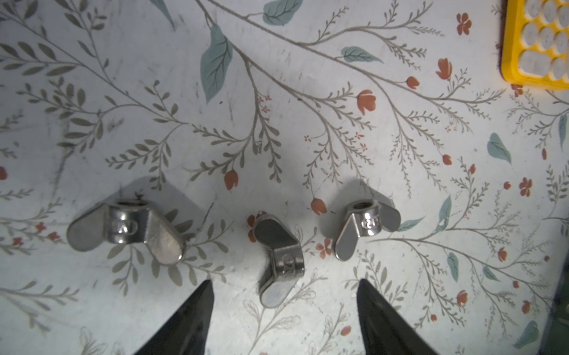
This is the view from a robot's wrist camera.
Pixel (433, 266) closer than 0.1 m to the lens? no
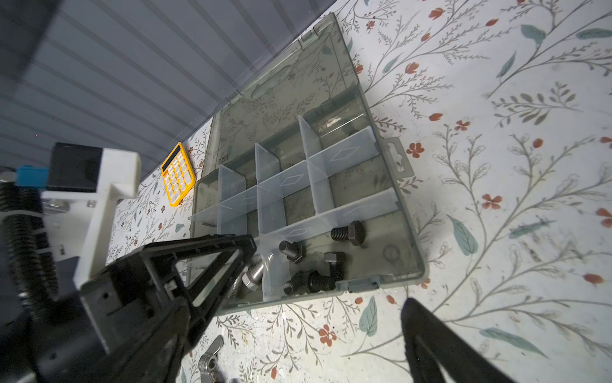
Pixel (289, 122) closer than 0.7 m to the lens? yes
